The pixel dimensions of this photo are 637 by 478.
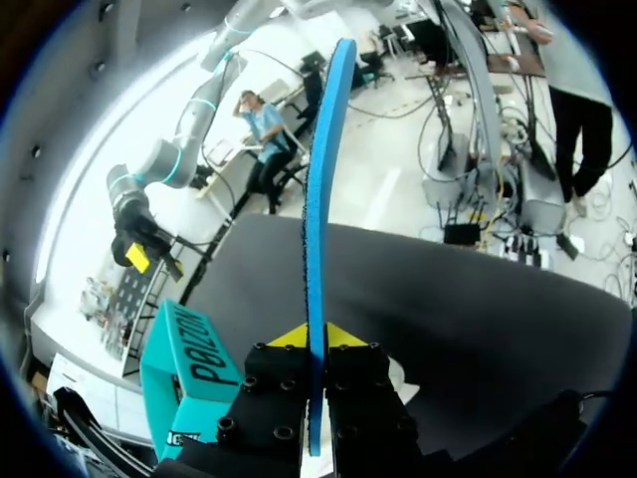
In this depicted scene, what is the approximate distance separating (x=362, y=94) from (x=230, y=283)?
3.92 m

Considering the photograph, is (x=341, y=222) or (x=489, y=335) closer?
(x=489, y=335)

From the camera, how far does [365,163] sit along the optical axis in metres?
1.83

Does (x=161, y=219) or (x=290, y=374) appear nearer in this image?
(x=290, y=374)

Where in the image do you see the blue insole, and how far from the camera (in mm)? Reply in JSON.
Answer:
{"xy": [318, 188], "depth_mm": 70}

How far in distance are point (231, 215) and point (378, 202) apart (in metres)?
2.22

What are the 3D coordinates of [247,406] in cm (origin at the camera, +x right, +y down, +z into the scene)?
(-2.4, 5.5, 5.3)

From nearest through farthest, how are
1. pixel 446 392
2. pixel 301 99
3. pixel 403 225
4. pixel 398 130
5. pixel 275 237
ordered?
pixel 446 392 → pixel 275 237 → pixel 403 225 → pixel 398 130 → pixel 301 99

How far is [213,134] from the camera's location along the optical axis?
240.9 centimetres

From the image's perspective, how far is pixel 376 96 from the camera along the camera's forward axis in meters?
2.68

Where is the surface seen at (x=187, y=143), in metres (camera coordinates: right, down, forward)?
(-0.338, -0.259, 0.419)

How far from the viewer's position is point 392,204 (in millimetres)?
1377

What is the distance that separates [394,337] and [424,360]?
0.06 meters

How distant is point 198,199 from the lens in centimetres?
252.7

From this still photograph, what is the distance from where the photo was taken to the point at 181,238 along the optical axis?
7.811 feet

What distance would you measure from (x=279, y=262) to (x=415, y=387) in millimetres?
400

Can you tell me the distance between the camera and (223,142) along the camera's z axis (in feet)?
7.82

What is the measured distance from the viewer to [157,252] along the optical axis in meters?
0.31
